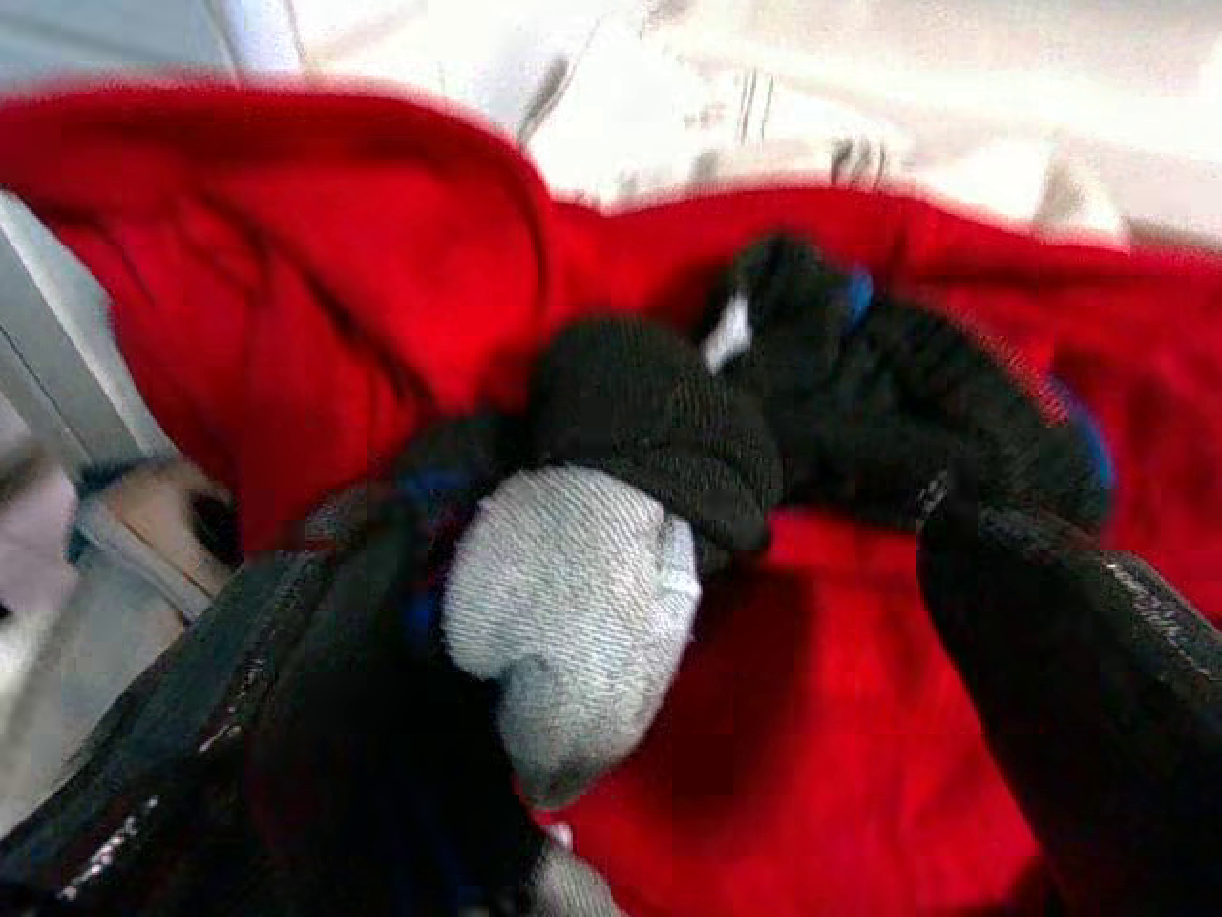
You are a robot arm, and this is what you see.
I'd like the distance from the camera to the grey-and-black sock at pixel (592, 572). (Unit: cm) about 8.4 cm
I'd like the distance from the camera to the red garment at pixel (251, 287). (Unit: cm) about 13.5 cm
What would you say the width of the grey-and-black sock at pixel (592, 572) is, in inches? about 1.1 in
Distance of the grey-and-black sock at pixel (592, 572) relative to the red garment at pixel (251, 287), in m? about 0.090 m
